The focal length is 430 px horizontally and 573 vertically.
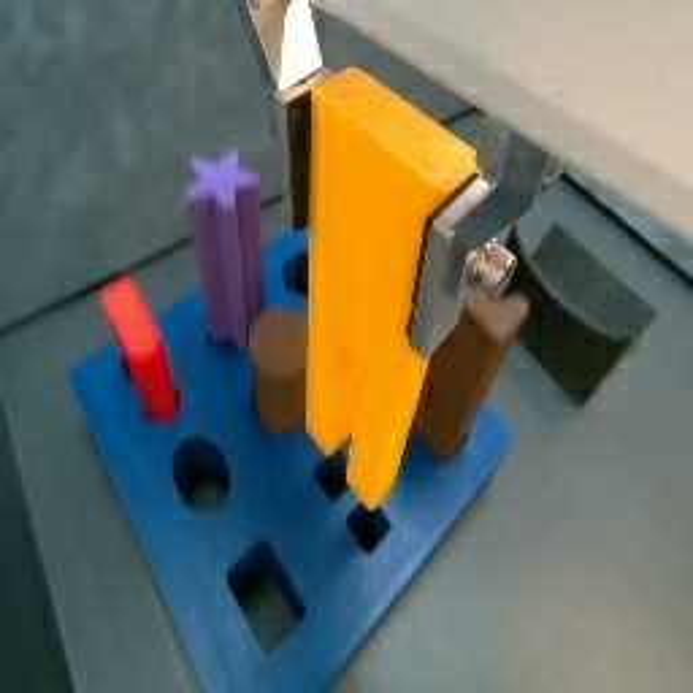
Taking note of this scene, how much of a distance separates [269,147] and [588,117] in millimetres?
444

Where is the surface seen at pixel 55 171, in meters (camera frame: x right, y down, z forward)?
(-0.250, -0.118, 0.371)

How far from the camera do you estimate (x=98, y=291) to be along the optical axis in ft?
1.305

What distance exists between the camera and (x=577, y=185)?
0.547m

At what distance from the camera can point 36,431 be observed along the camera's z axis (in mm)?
326

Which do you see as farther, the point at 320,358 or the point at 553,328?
the point at 553,328

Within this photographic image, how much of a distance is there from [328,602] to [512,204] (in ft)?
0.664

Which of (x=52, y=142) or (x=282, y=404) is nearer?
(x=282, y=404)

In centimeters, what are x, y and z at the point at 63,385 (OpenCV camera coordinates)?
(-22.7, 2.2, 34.7)

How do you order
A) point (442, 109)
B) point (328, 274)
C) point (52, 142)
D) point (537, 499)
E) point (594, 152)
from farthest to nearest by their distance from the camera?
point (442, 109) > point (52, 142) > point (537, 499) > point (328, 274) > point (594, 152)

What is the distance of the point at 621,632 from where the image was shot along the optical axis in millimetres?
294

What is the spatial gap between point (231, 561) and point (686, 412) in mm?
418

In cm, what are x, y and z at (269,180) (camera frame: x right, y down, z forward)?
(-7.7, -14.2, 47.2)

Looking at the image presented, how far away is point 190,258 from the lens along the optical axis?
0.428m

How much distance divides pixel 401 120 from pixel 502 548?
0.272 metres

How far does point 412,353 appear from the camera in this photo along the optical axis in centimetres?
15.2

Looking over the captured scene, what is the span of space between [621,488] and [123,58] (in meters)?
0.526

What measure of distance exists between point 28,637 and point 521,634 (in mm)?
306

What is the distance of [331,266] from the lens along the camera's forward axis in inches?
6.32

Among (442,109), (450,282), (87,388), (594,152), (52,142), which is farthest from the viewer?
(442,109)

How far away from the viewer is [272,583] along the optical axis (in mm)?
287

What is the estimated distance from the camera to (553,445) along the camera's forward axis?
363 millimetres
